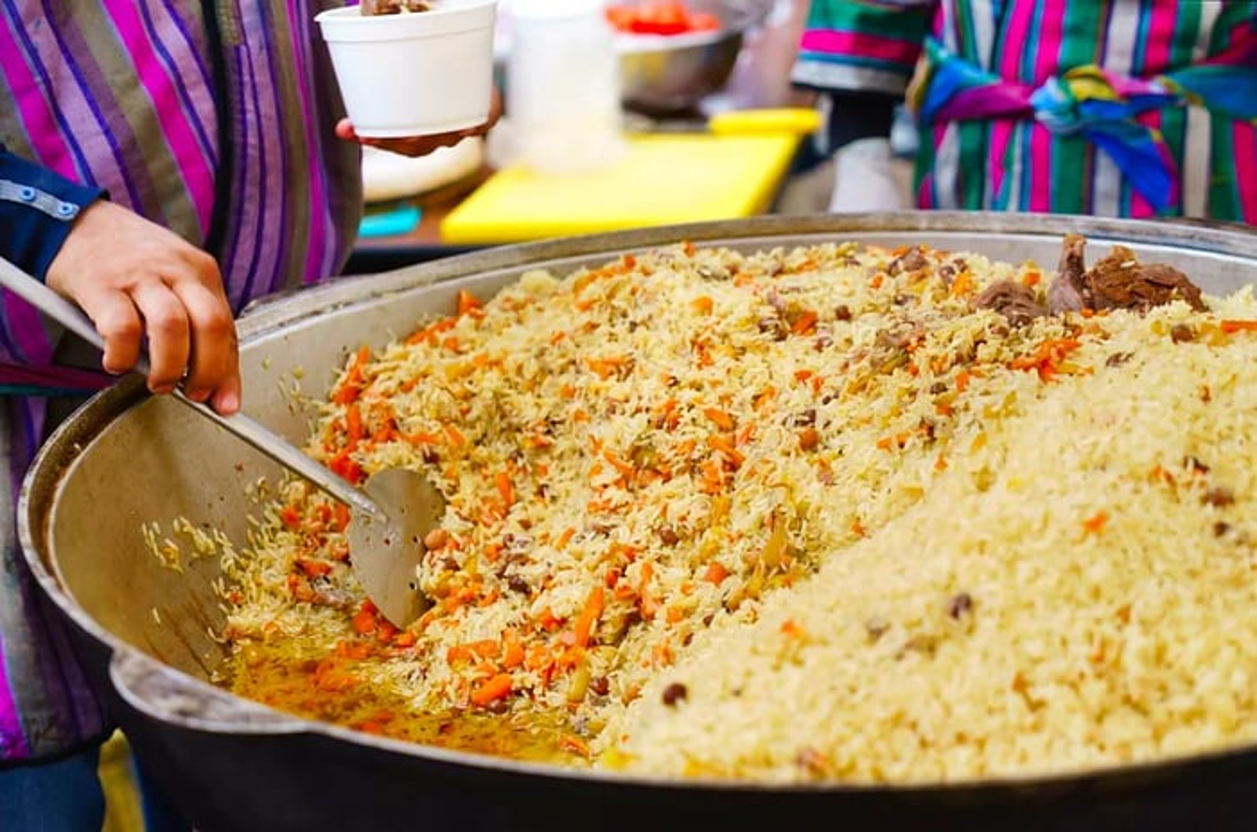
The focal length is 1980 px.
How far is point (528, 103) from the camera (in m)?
2.291
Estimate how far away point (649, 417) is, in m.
1.201
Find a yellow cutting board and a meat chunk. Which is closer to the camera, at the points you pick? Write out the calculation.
Yellow cutting board: pixel (631, 189), depth ≈ 219.0 cm
Meat chunk: pixel (1116, 283), depth ≈ 119.5 cm
Compare the depths: 119.5 < 219.0
Answer: meat chunk
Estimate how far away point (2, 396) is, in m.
1.273
